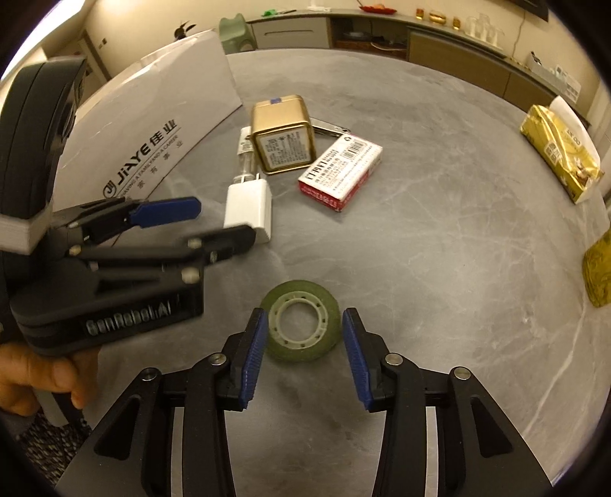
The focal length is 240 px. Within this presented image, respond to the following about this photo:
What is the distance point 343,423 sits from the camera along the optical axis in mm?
107

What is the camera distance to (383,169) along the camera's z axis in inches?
7.09

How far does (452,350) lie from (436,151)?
175mm

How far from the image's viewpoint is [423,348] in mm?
118

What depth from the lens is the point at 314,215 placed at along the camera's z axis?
0.555 ft

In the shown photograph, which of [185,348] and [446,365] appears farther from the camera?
[185,348]

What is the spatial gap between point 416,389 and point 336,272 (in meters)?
0.097

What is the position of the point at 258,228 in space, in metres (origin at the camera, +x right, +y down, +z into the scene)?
(-0.028, -0.016, 0.149)

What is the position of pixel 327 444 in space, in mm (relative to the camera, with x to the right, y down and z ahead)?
(14, 110, 102)

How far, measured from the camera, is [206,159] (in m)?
0.222

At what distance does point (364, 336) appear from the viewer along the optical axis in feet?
0.294

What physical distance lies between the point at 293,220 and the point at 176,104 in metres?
0.182

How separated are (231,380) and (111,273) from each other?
0.058 m

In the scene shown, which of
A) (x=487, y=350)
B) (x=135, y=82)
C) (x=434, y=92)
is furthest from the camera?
(x=434, y=92)

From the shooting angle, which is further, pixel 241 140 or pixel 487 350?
pixel 241 140

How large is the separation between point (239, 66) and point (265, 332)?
0.514 metres

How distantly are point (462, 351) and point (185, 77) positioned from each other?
0.335 m

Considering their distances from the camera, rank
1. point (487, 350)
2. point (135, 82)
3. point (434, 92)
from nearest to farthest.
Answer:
point (487, 350) → point (135, 82) → point (434, 92)

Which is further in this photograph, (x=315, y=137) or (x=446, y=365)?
(x=315, y=137)

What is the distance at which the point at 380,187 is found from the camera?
17.2 cm

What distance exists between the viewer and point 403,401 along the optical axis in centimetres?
5.3

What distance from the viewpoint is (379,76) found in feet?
0.874

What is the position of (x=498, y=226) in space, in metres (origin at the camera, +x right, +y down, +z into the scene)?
(0.160, -0.022, 0.142)
